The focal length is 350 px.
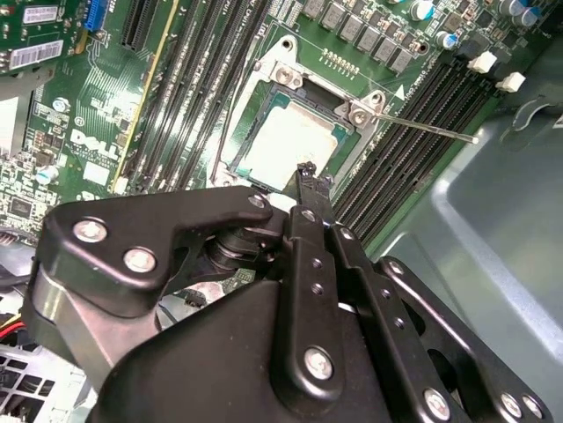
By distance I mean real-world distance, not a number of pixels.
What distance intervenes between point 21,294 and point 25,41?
6.96 inches

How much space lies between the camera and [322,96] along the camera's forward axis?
186 millimetres

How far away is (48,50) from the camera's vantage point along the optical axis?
0.137 meters

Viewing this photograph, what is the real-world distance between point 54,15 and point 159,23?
4.8 centimetres

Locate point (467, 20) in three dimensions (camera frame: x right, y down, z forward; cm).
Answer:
(9.3, -9.3, 17.0)

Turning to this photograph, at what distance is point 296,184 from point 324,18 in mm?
80

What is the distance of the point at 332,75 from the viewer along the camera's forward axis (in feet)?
0.597

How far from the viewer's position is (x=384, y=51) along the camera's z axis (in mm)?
172

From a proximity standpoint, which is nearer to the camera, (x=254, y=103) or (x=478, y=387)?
(x=478, y=387)

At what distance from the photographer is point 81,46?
0.533ft

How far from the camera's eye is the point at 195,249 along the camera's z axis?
0.103 meters

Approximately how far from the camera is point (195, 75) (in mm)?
178

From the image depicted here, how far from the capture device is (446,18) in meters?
0.170

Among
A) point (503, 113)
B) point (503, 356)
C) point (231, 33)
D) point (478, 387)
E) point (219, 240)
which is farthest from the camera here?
point (503, 113)

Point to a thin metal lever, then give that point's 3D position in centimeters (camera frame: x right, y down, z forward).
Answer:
(426, 128), at (6.2, -3.4, 14.8)

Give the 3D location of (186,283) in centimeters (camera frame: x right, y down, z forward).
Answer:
(-2.8, 2.2, 10.5)

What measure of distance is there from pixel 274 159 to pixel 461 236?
0.109 metres
